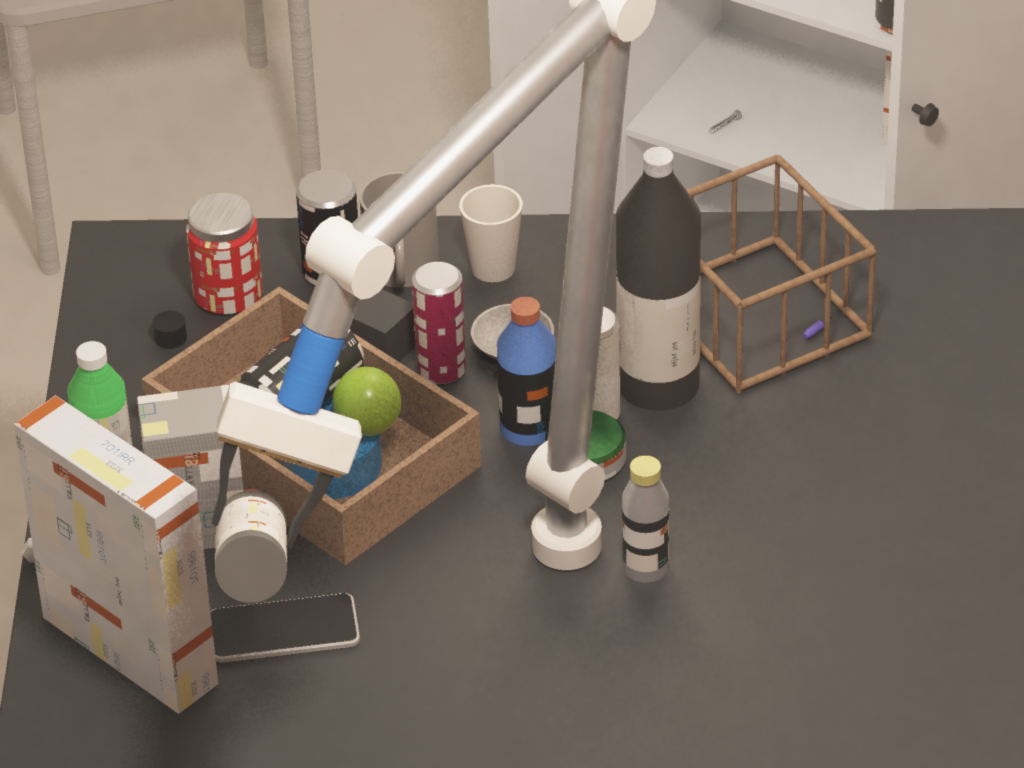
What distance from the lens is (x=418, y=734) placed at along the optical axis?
3758 millimetres

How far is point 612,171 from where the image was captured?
364.4 centimetres

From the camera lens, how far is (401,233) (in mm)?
3440

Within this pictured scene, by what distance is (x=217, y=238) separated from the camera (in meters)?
4.154

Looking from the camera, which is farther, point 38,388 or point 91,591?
point 38,388

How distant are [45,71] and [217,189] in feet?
1.298

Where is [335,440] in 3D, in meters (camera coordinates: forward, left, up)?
(3.468, 0.159, -0.051)

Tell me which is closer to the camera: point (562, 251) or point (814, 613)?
point (814, 613)

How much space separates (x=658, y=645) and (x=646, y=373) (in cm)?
35.2

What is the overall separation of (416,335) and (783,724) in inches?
25.02

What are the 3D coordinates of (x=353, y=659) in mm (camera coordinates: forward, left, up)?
(3836, 158, -274)

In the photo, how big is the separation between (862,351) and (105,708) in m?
0.929

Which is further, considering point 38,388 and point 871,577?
point 38,388

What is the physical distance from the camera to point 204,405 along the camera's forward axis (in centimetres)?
388.1

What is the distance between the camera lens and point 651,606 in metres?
3.880

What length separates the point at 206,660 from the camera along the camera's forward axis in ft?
12.402

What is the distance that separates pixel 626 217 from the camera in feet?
12.967
